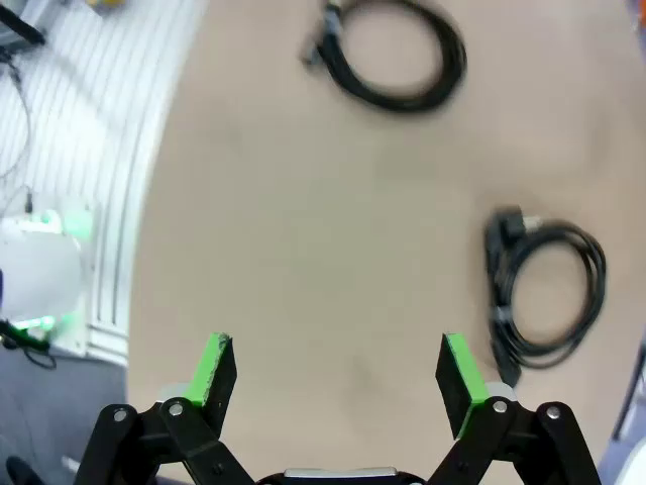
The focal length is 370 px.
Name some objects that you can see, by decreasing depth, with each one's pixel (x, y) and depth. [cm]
white router box: [47, 254]; 39.5 cm
coiled black power cable: [327, 50]; 30.4 cm
coiled black power cable: [509, 241]; 30.0 cm

